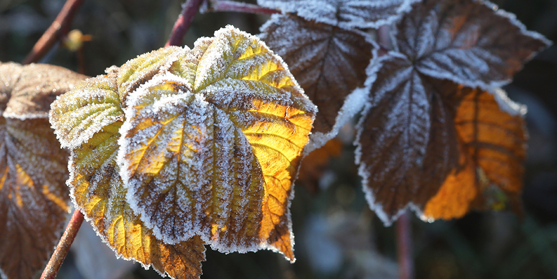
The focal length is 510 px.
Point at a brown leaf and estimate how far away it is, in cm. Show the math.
Position in the image: (403, 140)
Endpoints: (393, 220), (406, 59)
Apparent span = √((406 - 393)² + (220 - 59)²) = 162 px
True span ≈ 6.0 cm
Depth = focal length · true span / apparent span = 510 · 6.0 / 162 = 18.9 cm
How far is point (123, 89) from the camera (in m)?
0.15
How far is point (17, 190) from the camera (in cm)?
18.0
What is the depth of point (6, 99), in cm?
17.9
